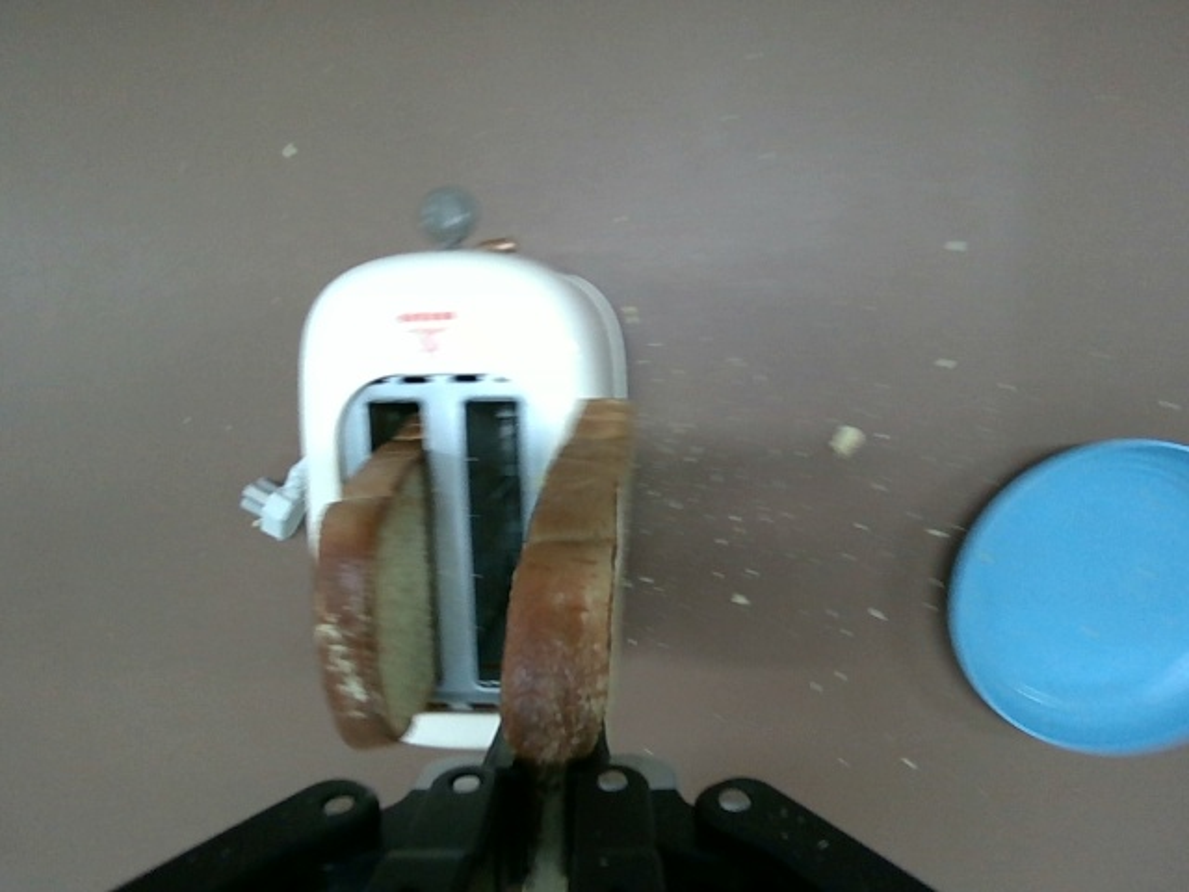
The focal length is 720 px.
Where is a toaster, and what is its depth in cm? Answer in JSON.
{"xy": [465, 327], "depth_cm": 29.1}
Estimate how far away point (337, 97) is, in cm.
43.4
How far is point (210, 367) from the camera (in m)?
0.466
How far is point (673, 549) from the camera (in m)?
0.468
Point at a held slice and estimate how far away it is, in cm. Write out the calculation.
Pixel: (569, 577)
Opposite edges: (513, 576), (617, 586)
Apparent span = √((617 − 513)² + (586 − 576)²) = 104 px
Real span ≈ 2.0 cm
Distance = focal length × real span / apparent span = 720 × 2.0 / 104 = 13.8 cm
